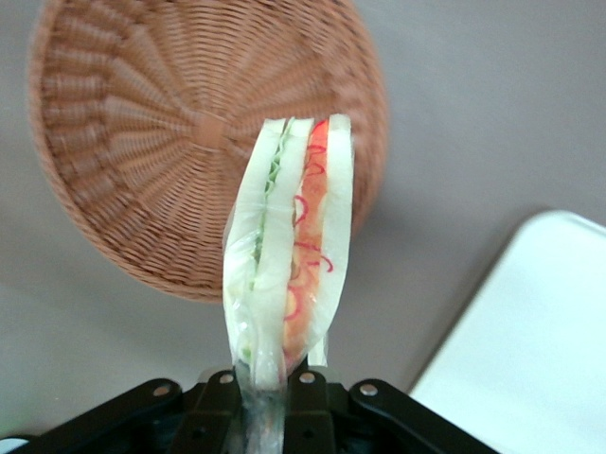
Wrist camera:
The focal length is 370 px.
Operator: How far does the reddish-brown woven basket seen at column 143, row 142 lie from the point of view of this shot (metres)? Tell me briefly.
Robot: Close to 0.340 meters.
Operator: Quick one: depth of pixel column 469, row 235 (metres)? Tell me briefly.
Robot: Looks like 0.334 meters.
Operator: Measure how far the reddish-brown woven basket seen at column 143, row 142 and the sandwich seen at column 289, row 274 are from each other. (in metres) Tell me briefly.
Robot: About 0.267 meters.
Operator: When you look at this photo, can you tell me which of the two, pixel column 394, row 246 or the sandwich seen at column 289, row 274, is positioned farther away from the camera that took it? Answer in a sentence.
Robot: Pixel column 394, row 246 is the more distant one.
Operator: Guess how far pixel column 551, row 235 is from the lens. (in metres) Tell me briefly.
Robot: Around 0.323 meters.
Operator: Is distance camera to pixel column 506, row 173 smaller than 0.54 meters? Reply YES or NO.
Robot: YES.
